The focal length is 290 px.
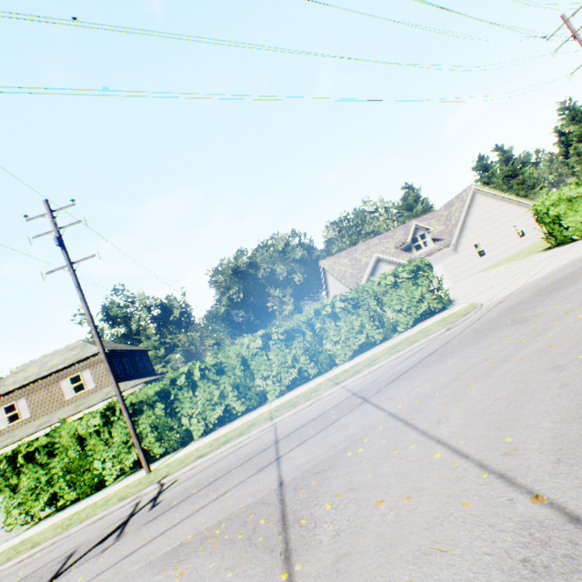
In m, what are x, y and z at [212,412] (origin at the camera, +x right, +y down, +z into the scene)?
(-3.48, 5.36, 12.86)

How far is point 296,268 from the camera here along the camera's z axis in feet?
240

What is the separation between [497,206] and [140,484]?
35.1 m

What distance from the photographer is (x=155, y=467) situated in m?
11.4

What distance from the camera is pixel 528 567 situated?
2373mm

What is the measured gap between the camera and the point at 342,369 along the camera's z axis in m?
12.8

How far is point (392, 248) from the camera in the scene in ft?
95.8

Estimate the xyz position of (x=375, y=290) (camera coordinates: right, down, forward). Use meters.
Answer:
(4.32, -0.02, 14.96)

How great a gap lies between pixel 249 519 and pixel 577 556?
14.4 ft

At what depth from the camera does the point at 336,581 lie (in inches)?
121

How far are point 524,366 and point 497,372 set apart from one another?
461 millimetres

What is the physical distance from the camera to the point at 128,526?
23.7 feet

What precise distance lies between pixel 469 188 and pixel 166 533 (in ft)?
110

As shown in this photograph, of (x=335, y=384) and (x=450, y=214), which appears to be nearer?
(x=335, y=384)

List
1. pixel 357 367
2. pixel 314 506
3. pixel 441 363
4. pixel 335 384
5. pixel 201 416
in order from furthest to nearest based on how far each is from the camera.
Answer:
pixel 201 416
pixel 357 367
pixel 335 384
pixel 441 363
pixel 314 506

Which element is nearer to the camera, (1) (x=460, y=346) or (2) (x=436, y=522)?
(2) (x=436, y=522)

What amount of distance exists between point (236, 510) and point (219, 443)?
533cm

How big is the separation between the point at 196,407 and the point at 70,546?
5.78 meters

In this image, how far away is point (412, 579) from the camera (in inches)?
107

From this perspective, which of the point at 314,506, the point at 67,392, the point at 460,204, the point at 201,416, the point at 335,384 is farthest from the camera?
the point at 460,204

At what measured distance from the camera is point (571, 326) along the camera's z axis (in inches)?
254

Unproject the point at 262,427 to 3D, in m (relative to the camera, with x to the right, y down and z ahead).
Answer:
(-0.97, 4.66, 9.90)

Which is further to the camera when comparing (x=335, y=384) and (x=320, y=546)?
(x=335, y=384)
